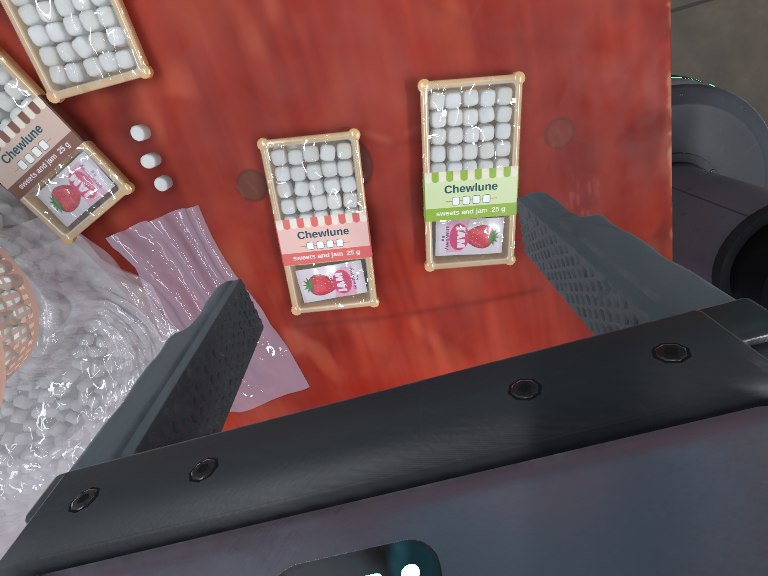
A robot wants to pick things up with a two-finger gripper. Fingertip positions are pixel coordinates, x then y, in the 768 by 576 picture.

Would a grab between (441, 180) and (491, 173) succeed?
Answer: No

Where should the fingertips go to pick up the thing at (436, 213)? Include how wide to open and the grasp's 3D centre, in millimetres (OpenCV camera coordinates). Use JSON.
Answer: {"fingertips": [[406, 181], [527, 171]], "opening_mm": 90, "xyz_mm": [62, -83, 345]}

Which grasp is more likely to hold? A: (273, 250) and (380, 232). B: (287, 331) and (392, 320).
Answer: A

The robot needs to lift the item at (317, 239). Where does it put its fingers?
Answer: [[266, 231], [382, 219]]

